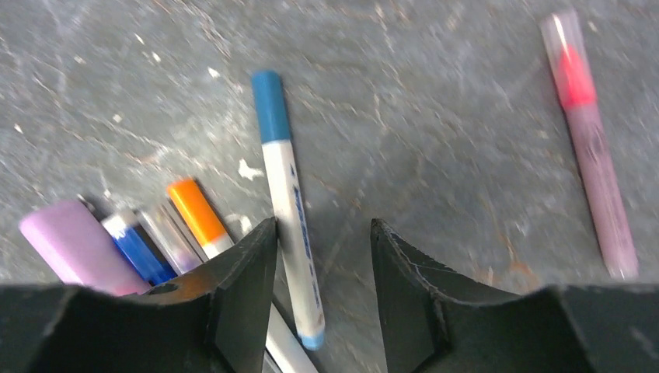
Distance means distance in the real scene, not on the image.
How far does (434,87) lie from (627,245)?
0.366 feet

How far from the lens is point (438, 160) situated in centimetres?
15.3

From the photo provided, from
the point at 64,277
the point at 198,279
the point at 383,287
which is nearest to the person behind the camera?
the point at 198,279

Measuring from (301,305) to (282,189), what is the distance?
51 mm

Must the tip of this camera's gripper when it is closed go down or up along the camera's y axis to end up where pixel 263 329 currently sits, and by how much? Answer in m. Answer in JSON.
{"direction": "down", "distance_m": 0.031}

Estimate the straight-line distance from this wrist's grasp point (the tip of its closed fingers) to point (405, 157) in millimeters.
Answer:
48

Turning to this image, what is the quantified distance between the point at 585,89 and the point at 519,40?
0.035m

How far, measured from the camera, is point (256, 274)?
10.0 cm

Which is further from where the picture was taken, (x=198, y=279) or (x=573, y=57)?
(x=573, y=57)

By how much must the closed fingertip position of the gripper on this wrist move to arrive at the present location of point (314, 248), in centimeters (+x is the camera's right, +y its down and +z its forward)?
(-0.5, 1.1, 0.6)

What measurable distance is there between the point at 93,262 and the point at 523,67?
203 mm

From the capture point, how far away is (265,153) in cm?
14.4

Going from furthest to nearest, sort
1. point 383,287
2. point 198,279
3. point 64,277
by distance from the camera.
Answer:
point 64,277 → point 383,287 → point 198,279

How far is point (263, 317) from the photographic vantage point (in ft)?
0.357

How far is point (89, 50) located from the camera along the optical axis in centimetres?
14.8

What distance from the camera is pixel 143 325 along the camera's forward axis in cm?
4.5

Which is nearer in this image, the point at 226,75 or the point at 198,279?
the point at 198,279

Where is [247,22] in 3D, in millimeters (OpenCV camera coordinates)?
(-35, -73, 148)

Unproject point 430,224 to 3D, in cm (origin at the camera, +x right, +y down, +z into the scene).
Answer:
(4.7, 1.7, 15.5)

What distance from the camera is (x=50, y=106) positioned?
5.92 inches

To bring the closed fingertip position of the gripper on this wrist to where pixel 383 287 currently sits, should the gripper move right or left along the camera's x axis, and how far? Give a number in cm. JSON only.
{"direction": "right", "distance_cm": 2.0}

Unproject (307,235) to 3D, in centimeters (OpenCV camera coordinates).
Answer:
(-0.9, 2.1, 15.0)

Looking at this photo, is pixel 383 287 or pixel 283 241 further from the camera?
pixel 283 241

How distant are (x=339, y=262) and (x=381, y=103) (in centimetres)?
7.5

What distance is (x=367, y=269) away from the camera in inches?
6.17

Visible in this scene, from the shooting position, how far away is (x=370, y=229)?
155mm

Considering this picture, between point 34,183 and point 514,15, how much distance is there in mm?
230
